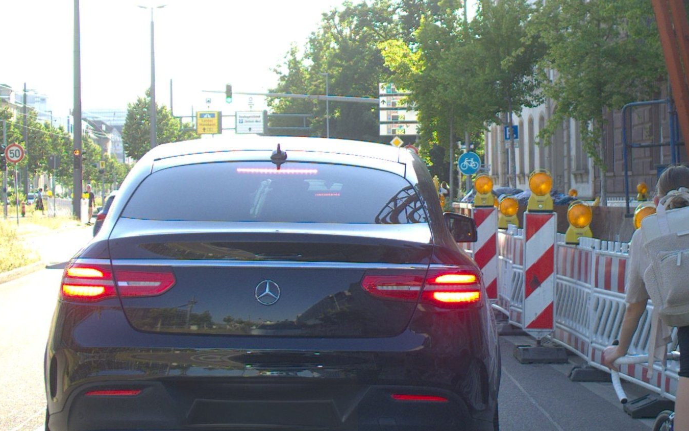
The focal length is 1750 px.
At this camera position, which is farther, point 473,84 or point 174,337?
point 473,84

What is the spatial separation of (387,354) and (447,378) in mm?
262

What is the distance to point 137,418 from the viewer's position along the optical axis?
7.02m

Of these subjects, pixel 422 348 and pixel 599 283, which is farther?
pixel 599 283

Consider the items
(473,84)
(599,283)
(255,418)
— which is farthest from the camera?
(473,84)

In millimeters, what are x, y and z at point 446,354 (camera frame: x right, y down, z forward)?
(405, 548, 6963)

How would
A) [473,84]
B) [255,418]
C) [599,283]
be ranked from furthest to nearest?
[473,84] → [599,283] → [255,418]

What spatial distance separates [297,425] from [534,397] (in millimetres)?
6040

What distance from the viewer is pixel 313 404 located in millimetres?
6954

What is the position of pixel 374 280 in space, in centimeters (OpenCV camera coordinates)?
(12, 26, 702)

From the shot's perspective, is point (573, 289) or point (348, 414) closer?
point (348, 414)

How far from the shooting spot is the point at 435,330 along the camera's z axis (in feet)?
23.1

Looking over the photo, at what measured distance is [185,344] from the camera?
7015 mm

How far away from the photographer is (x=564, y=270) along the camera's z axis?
604 inches

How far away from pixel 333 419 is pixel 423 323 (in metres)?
0.53

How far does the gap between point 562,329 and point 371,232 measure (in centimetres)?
826

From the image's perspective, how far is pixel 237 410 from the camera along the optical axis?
6.94m

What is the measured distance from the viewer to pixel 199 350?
7.03 metres

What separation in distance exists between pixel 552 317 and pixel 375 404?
28.3ft

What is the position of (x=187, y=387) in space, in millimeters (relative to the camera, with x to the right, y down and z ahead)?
(-622, 673, 6916)

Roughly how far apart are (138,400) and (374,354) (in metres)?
0.97

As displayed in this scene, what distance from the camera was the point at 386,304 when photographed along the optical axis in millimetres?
6932

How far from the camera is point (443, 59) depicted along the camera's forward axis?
177 ft
